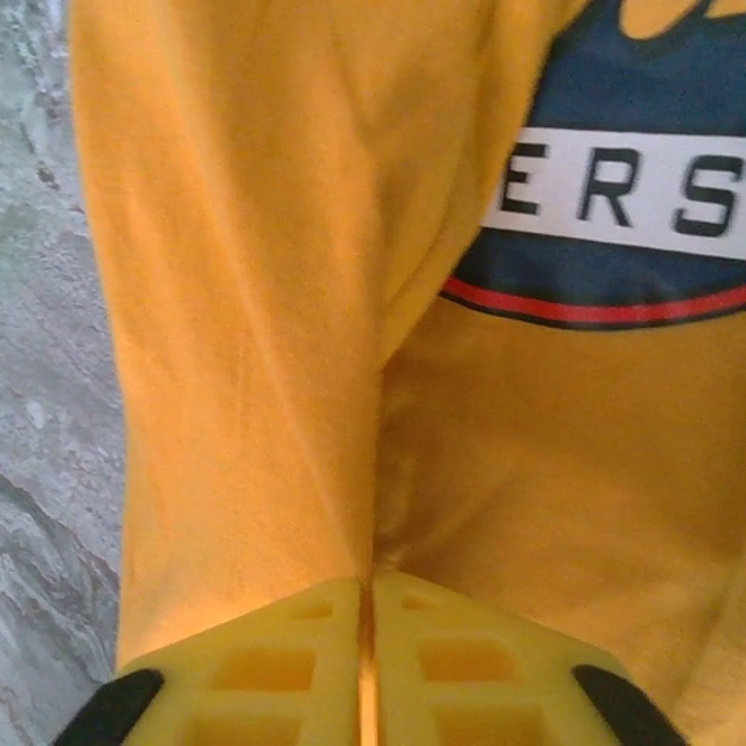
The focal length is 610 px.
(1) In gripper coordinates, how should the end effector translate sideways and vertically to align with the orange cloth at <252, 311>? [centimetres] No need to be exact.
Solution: You'd move 2 cm left and 3 cm up.
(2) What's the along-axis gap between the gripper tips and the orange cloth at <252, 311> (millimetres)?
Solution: The orange cloth at <252, 311>: 44 mm.
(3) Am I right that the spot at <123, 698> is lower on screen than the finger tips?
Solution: Yes.
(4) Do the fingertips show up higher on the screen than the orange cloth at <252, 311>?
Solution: No.
